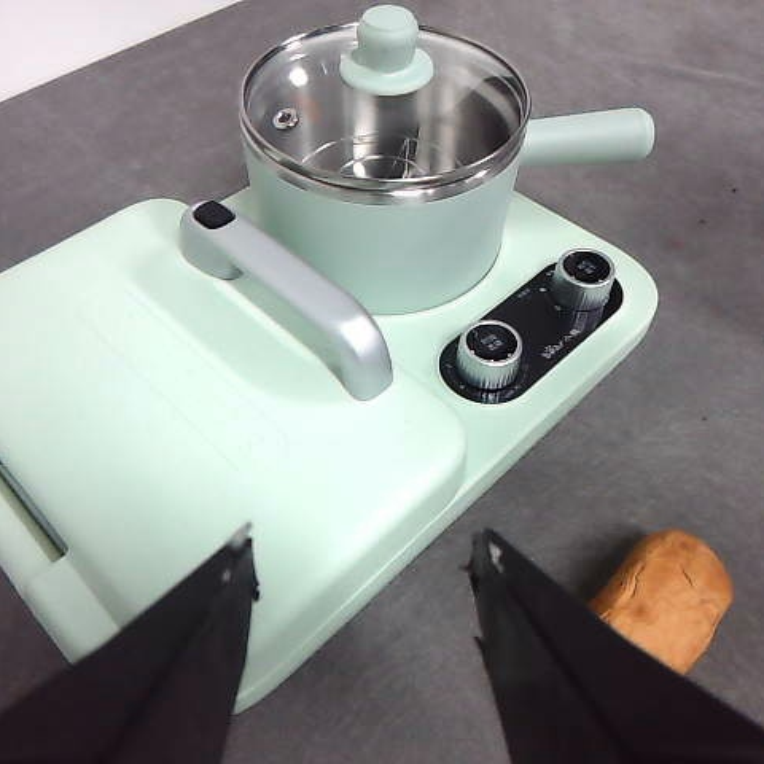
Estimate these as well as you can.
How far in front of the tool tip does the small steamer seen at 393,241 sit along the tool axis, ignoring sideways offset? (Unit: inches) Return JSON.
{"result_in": 10.6}
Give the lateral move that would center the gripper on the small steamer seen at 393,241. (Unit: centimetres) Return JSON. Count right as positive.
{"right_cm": 1.4}
